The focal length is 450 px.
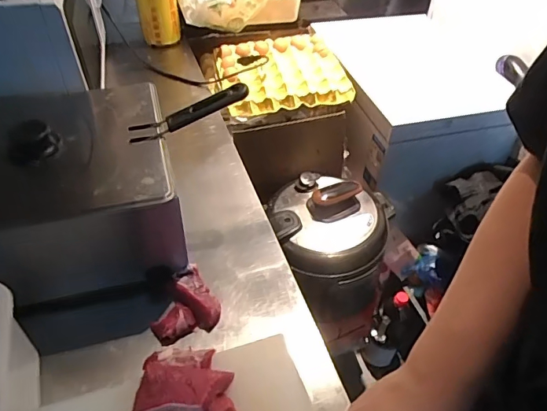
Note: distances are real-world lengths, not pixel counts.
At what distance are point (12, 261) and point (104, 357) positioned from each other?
0.526ft

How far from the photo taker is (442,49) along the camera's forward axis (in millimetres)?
1379

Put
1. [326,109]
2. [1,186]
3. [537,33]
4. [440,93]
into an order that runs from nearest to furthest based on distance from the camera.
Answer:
1. [1,186]
2. [326,109]
3. [537,33]
4. [440,93]

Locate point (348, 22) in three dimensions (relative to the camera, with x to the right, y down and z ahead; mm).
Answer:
(220, -534, 1312)

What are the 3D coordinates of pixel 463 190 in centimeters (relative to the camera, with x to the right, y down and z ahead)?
(44.2, -3.4, 104.2)

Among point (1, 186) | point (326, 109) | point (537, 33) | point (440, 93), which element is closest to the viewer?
point (1, 186)

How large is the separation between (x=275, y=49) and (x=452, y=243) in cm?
63.3

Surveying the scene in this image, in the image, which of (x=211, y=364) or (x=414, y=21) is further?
(x=414, y=21)

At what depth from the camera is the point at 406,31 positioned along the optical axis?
1.359 m

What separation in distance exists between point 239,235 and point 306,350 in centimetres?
21.5

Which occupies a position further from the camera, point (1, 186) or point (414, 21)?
point (414, 21)

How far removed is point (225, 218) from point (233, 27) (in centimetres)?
62.9

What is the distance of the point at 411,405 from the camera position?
1.156ft

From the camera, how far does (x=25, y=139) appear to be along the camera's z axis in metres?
0.563

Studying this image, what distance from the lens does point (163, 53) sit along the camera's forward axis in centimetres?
109.3

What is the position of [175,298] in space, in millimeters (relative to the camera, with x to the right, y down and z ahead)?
(-135, 129, 622)

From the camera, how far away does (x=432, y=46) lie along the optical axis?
137.8 centimetres

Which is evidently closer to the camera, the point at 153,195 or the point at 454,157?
the point at 153,195

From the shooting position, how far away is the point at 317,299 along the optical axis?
955 millimetres

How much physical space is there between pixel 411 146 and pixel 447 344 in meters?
0.709

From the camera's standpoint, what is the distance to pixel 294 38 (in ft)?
3.663

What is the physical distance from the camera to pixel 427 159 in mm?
1049

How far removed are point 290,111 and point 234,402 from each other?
25.67 inches
